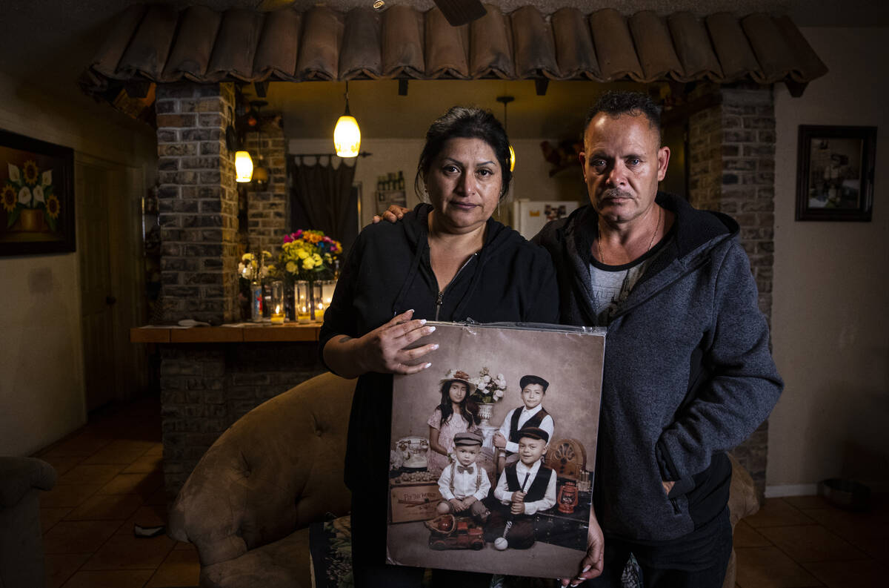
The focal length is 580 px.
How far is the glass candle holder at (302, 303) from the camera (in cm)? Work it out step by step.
Opposite edges: (302, 280), (303, 321)
Real span ≈ 28.2 cm
Span in pixels = √((303 - 302)² + (321 - 280)²) = 41 px
Depth = focal length × real span / span in pixels = 580 × 28.2 / 41 = 398.9 cm
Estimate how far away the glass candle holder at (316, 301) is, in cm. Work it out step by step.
Opposite edges: (316, 280), (317, 321)
Real span ≈ 28.6 cm
Span in pixels = √((317 - 316)² + (321 - 280)²) = 41 px
Depth = focal length × real span / span in pixels = 580 × 28.6 / 41 = 404.6 cm
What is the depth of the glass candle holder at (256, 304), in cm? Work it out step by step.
Opposite edges: (256, 281), (257, 322)
Real span ≈ 27.7 cm
Span in pixels = √((257 - 256)² + (322 - 281)²) = 41 px
Depth = focal length × real span / span in pixels = 580 × 27.7 / 41 = 391.9 cm
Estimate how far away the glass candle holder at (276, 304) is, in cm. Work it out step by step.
Opposite edges: (278, 280), (278, 323)
Real span ≈ 28.9 cm
Span in pixels = 323 - 280 = 43 px
Depth = focal length × real span / span in pixels = 580 × 28.9 / 43 = 389.8 cm
